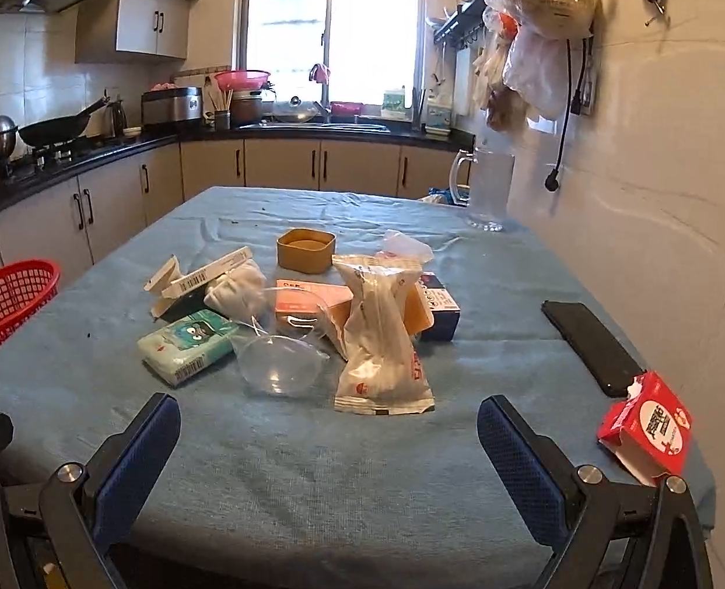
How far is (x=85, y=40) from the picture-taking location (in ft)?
3.296

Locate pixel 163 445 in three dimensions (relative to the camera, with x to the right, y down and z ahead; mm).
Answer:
(-57, 45, 86)

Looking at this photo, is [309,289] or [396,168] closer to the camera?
[309,289]

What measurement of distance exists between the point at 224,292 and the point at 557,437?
0.304 meters

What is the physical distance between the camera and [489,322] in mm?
371

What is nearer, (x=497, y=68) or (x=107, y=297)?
(x=107, y=297)

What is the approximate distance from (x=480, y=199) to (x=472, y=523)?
1.969 feet

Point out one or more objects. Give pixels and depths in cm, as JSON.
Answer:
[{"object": "desk", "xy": [335, 473], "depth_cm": 19.5}]

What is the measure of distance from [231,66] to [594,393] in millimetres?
2346

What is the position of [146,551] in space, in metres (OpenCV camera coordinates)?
(-0.119, 0.150, 0.137)

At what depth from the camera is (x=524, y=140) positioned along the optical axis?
3.171 ft

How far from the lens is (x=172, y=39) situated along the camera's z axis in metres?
1.497

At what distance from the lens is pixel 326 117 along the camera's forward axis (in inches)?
72.46

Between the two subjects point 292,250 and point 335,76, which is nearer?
point 292,250

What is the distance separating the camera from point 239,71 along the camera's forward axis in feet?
5.447

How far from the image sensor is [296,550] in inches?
5.89

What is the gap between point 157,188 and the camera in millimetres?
1397

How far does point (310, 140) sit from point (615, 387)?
5.132 ft
